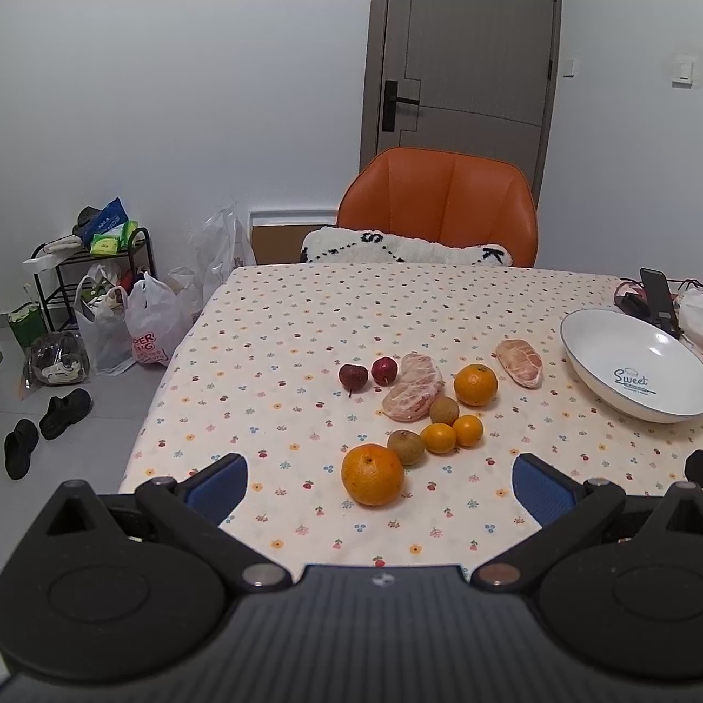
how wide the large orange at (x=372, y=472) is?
Roughly 4.1 centimetres
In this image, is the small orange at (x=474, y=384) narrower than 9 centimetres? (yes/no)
Yes
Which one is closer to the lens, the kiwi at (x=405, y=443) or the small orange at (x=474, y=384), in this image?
The kiwi
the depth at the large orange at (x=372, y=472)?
Roughly 25.2 centimetres
